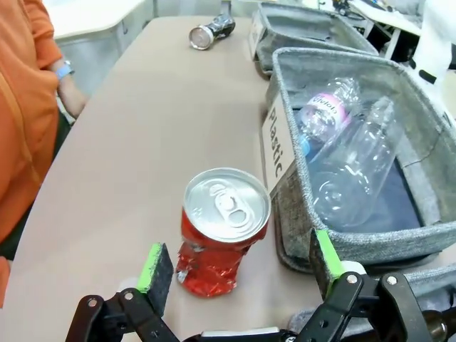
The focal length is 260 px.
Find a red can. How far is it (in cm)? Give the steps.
Position in the image: (226, 202)
Opposite edges: (181, 226), (261, 239)
Size in the image = sqrt((261 - 181)^2 + (239 - 226)^2) = 81 px
Real size ≈ 4.7 cm
Depth = focal length * real size / size in the image = 260 * 4.7 / 81 = 15.1 cm
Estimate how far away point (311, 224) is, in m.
0.178
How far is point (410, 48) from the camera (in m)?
1.473
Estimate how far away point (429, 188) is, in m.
0.272
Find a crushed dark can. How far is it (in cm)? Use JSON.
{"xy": [201, 35], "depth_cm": 49.6}
